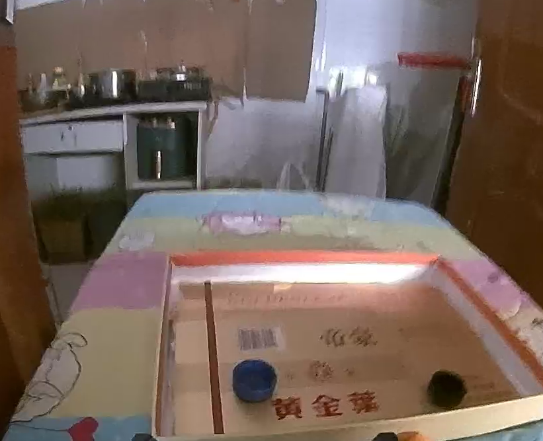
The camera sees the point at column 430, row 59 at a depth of 61.9 inches.
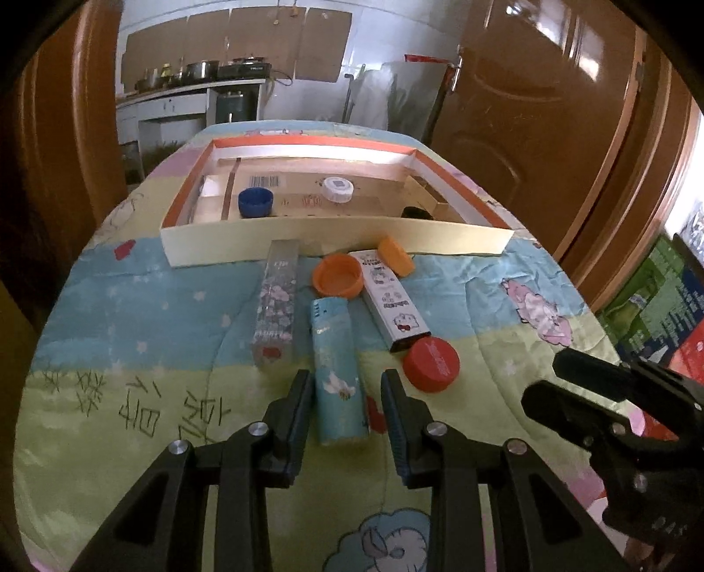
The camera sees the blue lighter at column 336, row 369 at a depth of 4.9 inches.
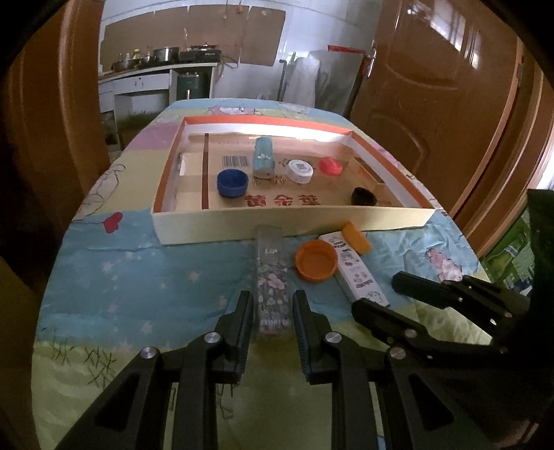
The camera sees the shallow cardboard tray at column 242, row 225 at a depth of 6.0 inches.
